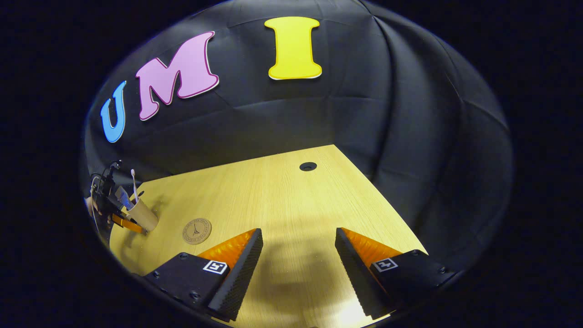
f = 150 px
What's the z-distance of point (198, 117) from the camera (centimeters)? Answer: That's 38.0 cm.
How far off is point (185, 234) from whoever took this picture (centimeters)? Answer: 24.4 cm from the camera.
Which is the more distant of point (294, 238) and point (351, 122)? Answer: Point (351, 122), I'd say.
